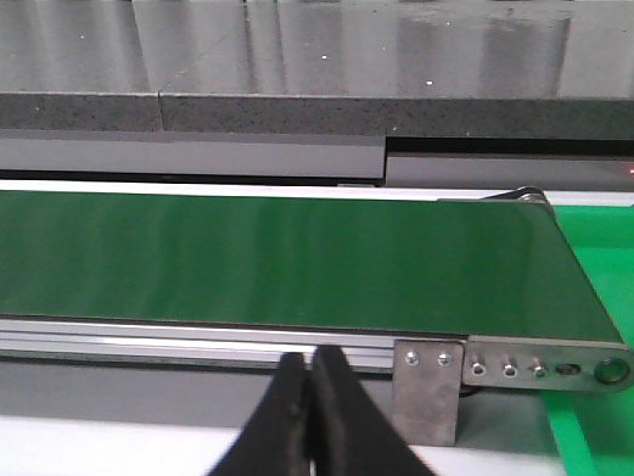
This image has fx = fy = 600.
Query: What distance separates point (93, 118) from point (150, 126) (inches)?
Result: Around 2.3 in.
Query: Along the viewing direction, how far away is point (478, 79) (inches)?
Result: Around 23.6 in.
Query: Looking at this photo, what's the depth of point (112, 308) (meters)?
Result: Around 0.317 m.
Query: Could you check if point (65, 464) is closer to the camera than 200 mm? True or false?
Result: False.
